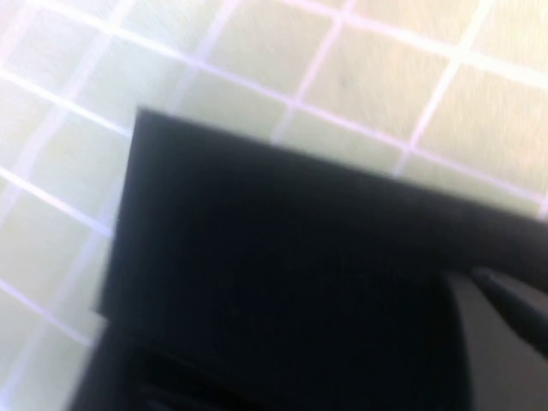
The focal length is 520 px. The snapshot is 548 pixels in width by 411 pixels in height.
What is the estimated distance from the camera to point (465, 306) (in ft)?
0.310

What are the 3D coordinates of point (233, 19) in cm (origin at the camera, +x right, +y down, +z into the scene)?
(-1.6, -8.1, 21.5)

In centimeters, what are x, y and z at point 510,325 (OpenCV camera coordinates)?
(3.9, 1.8, 8.6)

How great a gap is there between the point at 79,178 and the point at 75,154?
1.1 centimetres

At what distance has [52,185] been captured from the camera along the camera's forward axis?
0.740 feet

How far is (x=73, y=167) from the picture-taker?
224mm

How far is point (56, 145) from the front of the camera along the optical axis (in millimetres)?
229

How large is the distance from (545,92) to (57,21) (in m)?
0.210

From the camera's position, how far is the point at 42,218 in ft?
0.733

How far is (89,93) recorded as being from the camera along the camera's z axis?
0.753 feet

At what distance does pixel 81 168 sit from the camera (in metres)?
0.222

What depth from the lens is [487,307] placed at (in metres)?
0.093

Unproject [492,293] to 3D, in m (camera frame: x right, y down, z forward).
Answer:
(0.042, 0.015, 0.100)

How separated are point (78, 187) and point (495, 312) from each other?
180 millimetres

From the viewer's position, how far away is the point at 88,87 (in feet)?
0.756
